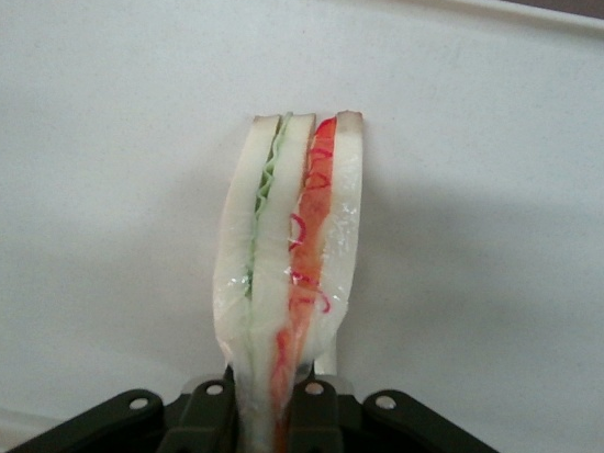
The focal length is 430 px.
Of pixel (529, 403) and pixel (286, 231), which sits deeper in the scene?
Pixel (529, 403)
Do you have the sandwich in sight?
Yes
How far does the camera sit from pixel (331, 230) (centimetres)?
Around 14.9 cm
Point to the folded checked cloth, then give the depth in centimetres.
Not found
